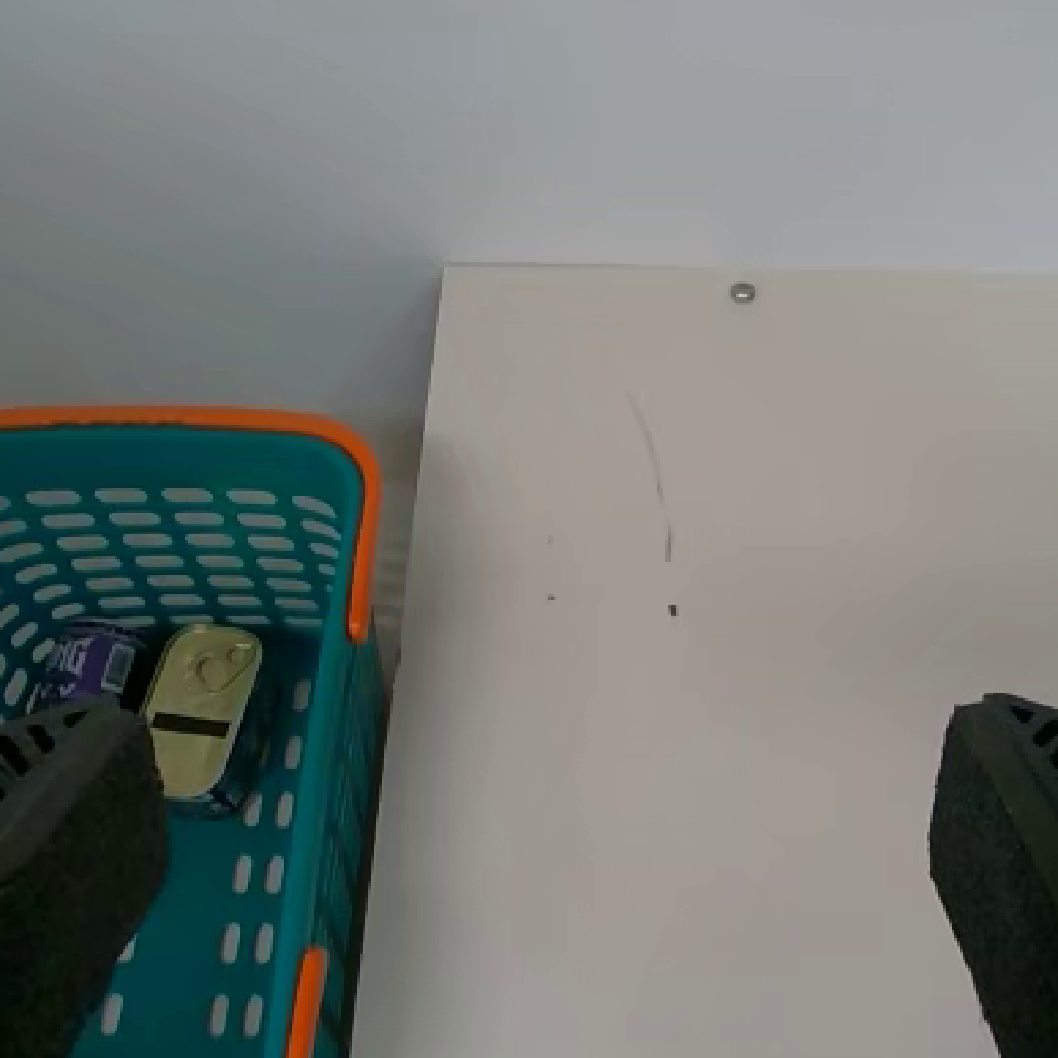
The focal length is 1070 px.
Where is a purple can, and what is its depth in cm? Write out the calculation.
Position in the image: (94, 655)
Edges: (49, 657), (125, 688)
Size in the image = √((125 − 49)² + (688 − 657)²) = 82 px
True size ≈ 4.6 cm
Distance from the camera = focal length × true size ÷ size in the image = 1070 × 4.6 ÷ 82 = 60.0 cm
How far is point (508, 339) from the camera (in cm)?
58.5
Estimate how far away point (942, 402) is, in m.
0.57
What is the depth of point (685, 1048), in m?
0.42
